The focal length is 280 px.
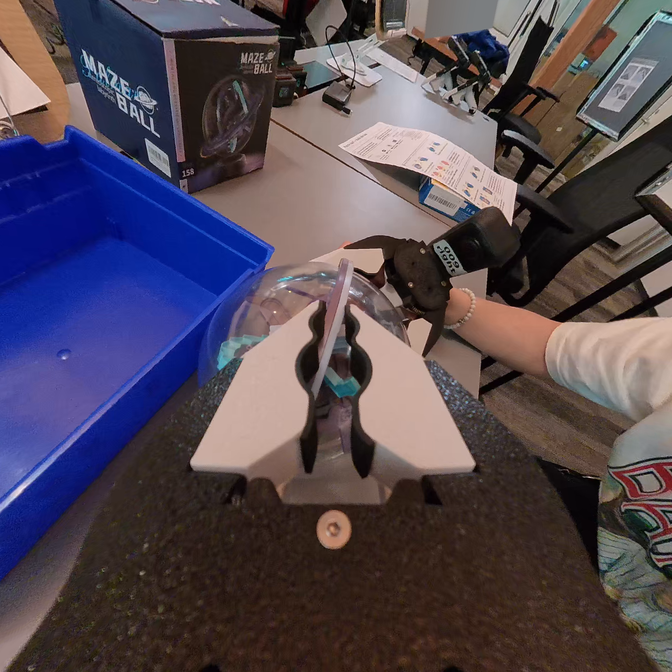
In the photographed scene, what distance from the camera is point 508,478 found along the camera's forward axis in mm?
62

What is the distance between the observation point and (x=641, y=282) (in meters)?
2.897

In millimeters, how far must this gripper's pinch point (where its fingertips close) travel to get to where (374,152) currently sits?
678

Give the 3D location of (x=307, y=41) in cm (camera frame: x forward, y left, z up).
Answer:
(330.1, 33.0, 345.3)

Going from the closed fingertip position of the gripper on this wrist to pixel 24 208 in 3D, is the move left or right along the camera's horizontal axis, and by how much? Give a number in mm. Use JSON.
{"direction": "left", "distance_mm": 270}

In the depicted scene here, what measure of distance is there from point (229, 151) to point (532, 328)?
0.506 m

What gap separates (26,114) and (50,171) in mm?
44

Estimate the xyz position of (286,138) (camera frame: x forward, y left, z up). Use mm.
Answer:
(582, 102, 409)

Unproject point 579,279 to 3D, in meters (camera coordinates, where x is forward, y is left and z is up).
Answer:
(2.530, -2.185, 0.504)

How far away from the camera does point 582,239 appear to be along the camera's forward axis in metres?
0.874

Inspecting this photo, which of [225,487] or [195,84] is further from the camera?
[195,84]

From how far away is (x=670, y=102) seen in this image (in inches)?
114.88

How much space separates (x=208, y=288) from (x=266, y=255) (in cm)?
10.9

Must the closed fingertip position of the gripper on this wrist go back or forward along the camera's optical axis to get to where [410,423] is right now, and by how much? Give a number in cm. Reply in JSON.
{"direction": "back", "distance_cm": 7.8}

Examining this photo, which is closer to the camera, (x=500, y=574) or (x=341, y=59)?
(x=500, y=574)

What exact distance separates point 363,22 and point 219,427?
5.252m

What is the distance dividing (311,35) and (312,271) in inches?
183.83

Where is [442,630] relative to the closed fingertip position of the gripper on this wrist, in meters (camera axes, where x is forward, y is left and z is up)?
(-0.113, -0.015, -0.056)

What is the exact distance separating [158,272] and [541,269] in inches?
45.93

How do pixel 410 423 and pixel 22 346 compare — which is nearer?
pixel 410 423

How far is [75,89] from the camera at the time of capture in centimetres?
43.6

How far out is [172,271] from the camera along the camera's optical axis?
322mm

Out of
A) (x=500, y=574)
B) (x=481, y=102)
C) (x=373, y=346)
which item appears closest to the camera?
(x=500, y=574)

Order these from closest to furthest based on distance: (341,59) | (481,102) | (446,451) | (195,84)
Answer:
(446,451), (195,84), (341,59), (481,102)

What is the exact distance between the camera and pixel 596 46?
4860 mm

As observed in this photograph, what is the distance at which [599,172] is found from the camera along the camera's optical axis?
101.3 cm

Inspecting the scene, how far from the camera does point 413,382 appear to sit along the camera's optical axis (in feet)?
0.288
